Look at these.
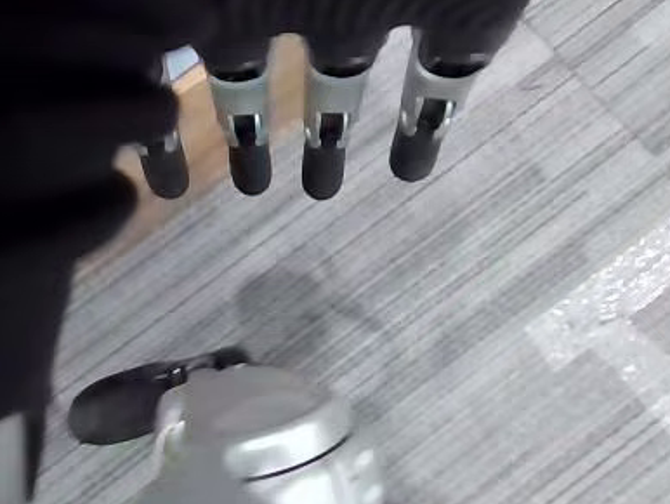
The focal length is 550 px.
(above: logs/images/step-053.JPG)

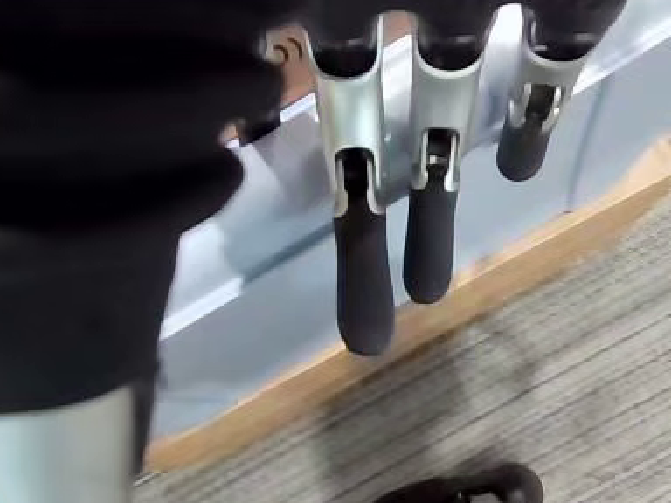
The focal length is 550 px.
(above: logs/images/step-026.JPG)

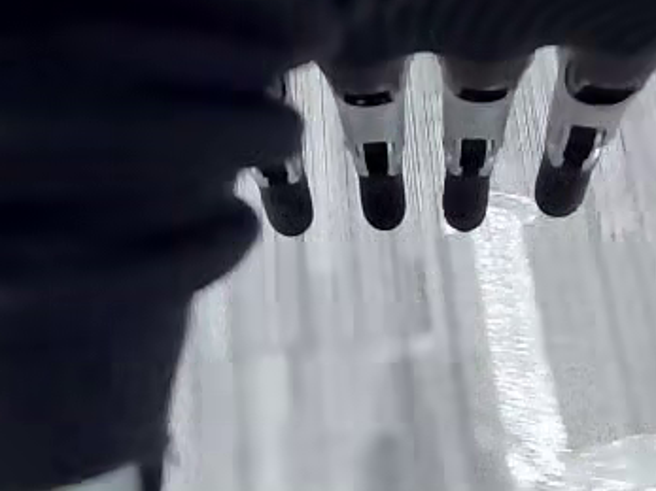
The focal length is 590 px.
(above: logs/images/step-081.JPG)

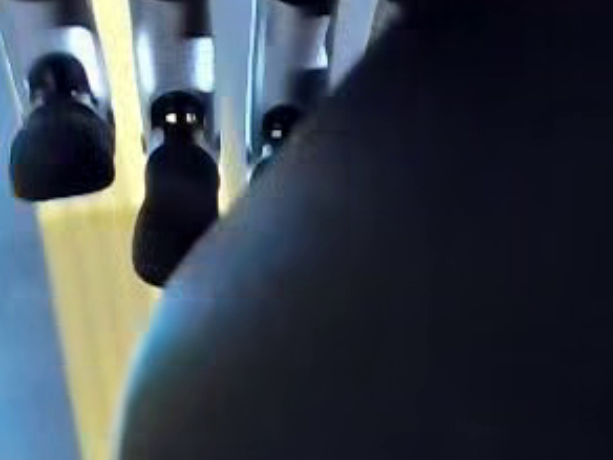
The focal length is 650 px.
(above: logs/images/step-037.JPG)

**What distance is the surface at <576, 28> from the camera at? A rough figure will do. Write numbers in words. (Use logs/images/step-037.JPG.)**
Fifty-five millimetres.

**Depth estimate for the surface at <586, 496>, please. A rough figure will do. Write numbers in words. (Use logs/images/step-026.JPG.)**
Five hundred fifty millimetres.

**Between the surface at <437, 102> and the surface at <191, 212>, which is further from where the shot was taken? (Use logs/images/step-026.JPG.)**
The surface at <437, 102>.

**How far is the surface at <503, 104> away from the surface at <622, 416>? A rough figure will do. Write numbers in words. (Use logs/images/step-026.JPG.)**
Five hundred seventeen millimetres.

